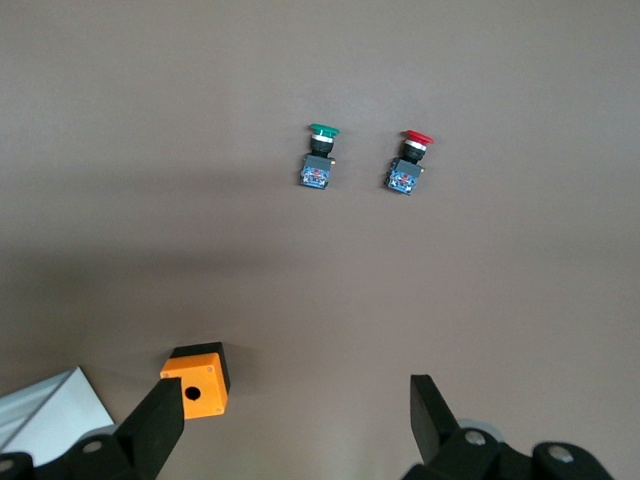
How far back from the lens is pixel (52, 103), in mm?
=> about 472 millimetres
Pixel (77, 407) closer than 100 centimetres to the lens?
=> yes
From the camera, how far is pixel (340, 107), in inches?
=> about 19.5 inches
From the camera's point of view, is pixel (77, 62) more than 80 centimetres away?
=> no
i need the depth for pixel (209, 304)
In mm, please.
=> about 553 millimetres
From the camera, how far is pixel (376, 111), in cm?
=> about 50.0 centimetres
